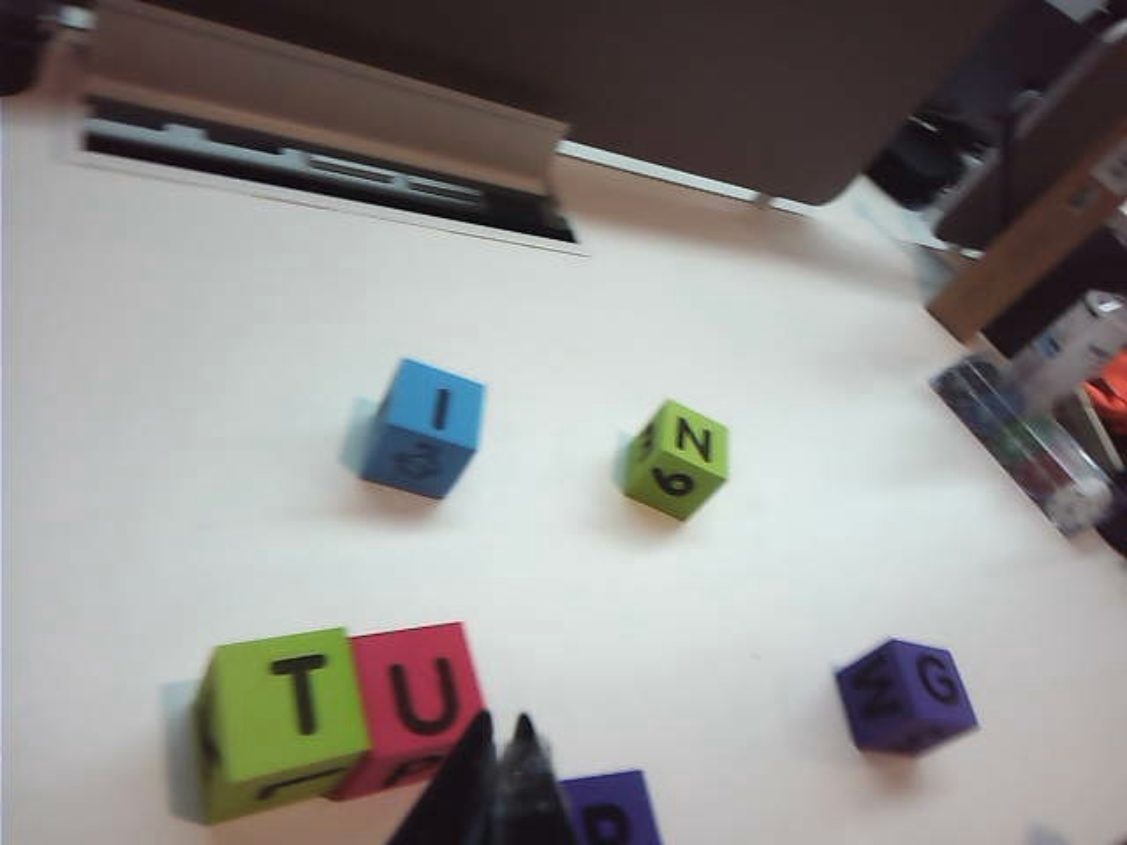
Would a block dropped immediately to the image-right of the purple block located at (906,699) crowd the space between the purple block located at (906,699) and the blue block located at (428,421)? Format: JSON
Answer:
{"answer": "no"}
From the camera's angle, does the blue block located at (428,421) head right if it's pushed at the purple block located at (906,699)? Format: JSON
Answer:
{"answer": "yes"}
